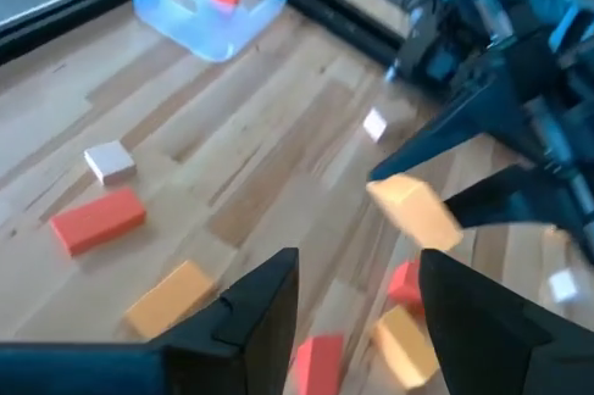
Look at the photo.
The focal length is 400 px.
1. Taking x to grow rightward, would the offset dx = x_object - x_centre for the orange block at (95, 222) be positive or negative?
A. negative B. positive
A
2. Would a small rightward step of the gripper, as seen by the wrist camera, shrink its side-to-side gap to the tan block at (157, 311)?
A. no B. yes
A
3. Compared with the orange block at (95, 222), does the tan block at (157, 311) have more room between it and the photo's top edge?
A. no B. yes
B
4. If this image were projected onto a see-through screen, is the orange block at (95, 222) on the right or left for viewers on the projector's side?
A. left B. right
A
